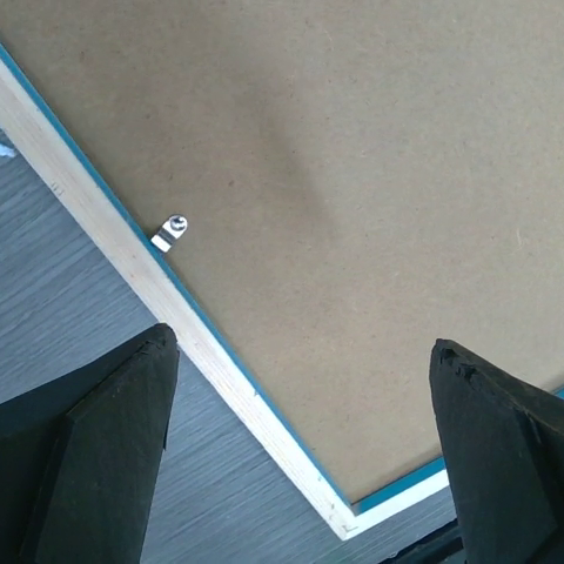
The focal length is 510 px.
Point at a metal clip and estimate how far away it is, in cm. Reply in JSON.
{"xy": [170, 229], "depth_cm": 21.1}
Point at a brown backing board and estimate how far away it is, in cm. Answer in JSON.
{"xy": [555, 146], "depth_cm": 22.8}
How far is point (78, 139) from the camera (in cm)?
18.9
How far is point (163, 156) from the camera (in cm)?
19.7
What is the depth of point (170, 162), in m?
0.199
